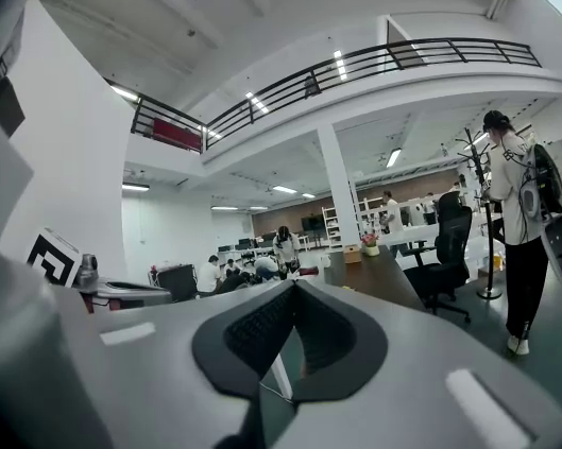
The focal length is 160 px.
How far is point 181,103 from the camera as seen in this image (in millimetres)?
3280

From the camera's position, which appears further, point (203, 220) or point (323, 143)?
point (203, 220)

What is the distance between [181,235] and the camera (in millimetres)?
3560

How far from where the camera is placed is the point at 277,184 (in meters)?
4.714

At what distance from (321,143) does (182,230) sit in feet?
11.796

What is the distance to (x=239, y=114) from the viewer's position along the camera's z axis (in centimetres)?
257.5

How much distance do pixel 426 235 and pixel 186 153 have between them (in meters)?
3.853

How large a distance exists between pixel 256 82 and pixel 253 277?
588.4 centimetres

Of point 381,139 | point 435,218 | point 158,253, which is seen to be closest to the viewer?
point 381,139

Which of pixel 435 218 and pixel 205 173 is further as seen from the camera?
pixel 435 218

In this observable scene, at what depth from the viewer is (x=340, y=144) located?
2.739m

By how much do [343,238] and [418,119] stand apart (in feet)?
7.243

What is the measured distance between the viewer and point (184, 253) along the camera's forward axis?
356.4cm

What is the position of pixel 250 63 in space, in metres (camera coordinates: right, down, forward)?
(-0.746, -3.333, 2.377)

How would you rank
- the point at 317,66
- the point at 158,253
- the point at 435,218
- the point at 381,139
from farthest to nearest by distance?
the point at 435,218
the point at 158,253
the point at 381,139
the point at 317,66

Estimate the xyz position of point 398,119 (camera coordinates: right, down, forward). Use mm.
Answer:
(1938, -1715, 1889)

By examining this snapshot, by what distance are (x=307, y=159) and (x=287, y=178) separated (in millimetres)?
1260

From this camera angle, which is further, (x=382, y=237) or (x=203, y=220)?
(x=203, y=220)

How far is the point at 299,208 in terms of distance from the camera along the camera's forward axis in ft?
18.621

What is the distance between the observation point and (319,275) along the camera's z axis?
1107mm

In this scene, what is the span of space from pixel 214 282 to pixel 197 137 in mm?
2989

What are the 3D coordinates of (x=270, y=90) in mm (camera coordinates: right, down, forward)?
(-255, -2481, 2402)

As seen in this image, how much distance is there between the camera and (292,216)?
18.897 ft
